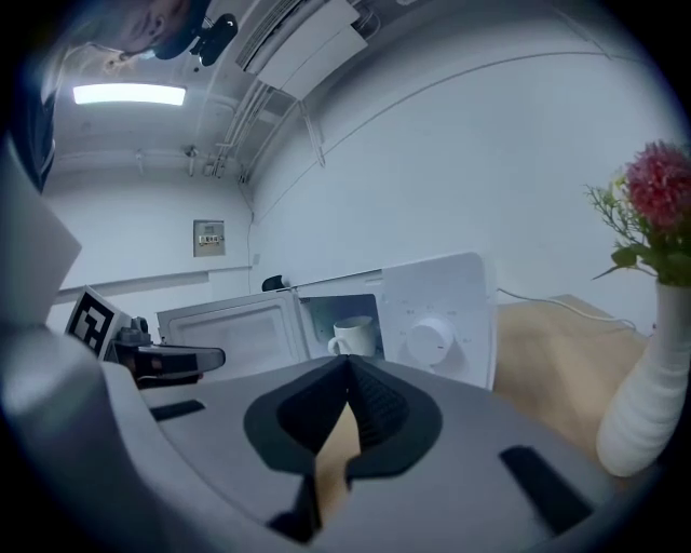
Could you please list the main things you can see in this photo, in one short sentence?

I can see a microwave with its door open, a mug, a vase of flowers, a ceiling light, a black-and-white marker, part of a person and the gripper.

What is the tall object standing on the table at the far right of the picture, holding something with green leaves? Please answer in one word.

Vase

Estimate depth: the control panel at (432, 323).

4.8 in

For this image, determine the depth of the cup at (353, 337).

13.9 in

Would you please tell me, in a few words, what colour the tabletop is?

Light brown or tan

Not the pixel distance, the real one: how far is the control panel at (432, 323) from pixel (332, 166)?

59.0 in

